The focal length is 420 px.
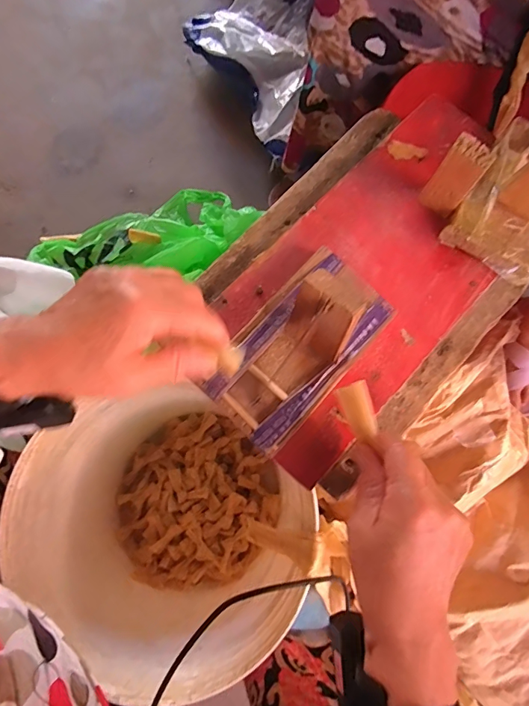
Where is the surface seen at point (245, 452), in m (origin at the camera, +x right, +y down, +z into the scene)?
(-0.032, 0.165, 0.705)

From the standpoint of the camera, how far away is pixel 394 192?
0.404 meters

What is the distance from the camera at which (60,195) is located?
889mm

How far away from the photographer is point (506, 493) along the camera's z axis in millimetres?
663

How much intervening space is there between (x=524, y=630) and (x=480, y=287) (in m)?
0.544

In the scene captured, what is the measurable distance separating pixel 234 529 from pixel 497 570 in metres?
0.396

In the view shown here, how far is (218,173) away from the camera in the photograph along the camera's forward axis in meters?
0.879

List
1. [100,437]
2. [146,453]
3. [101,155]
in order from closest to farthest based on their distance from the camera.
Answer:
[100,437]
[146,453]
[101,155]

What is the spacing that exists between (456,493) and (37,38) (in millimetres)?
1259

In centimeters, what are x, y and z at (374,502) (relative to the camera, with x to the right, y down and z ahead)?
(7.4, 10.0, 28.2)

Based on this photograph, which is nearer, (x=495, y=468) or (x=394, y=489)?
(x=394, y=489)

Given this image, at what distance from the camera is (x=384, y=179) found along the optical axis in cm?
40.6

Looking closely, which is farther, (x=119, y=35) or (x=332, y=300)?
(x=119, y=35)

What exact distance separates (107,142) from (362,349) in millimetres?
849

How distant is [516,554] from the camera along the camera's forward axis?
0.620 meters

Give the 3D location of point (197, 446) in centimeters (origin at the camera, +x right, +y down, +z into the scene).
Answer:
(-10.9, 15.2, 69.1)

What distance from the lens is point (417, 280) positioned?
1.255 ft

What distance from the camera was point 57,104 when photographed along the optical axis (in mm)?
940

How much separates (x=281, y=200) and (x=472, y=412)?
40.0 centimetres

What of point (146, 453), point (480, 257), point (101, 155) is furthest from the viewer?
point (101, 155)

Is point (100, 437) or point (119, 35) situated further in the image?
point (119, 35)

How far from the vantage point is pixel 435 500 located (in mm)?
263
